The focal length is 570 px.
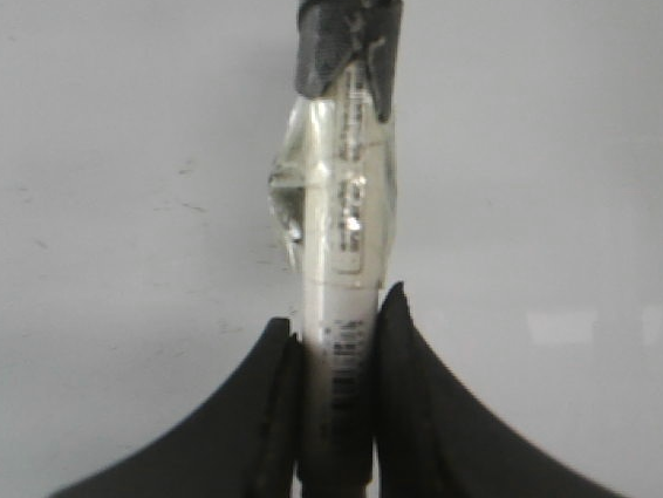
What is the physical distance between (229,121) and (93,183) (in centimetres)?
5.3

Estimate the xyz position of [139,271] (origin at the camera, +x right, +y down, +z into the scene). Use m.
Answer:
(-0.070, 0.008, 0.212)

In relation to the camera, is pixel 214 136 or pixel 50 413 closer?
pixel 214 136

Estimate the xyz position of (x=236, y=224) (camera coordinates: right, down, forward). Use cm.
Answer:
(-3.3, -0.9, 20.1)

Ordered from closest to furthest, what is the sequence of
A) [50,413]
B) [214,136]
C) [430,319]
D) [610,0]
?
[610,0] < [214,136] < [430,319] < [50,413]

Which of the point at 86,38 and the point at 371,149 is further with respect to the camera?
the point at 86,38

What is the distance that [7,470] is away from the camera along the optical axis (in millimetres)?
267

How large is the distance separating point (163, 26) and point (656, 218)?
169 mm

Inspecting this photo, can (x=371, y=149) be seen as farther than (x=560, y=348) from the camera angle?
No

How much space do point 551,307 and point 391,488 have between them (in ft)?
0.449

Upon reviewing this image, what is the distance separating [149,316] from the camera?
0.728 ft

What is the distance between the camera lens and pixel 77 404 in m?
0.245

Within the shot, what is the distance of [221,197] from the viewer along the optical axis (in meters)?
0.196

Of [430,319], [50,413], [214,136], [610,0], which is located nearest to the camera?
[610,0]

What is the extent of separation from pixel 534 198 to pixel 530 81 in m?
0.039

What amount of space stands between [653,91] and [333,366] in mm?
134

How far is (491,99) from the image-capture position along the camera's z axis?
17.5cm

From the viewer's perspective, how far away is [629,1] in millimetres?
159

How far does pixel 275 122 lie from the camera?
7.16 inches

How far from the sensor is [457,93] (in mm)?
174

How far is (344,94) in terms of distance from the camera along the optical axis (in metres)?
0.109

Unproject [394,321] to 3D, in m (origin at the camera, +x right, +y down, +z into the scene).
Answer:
(0.012, 0.014, 0.110)
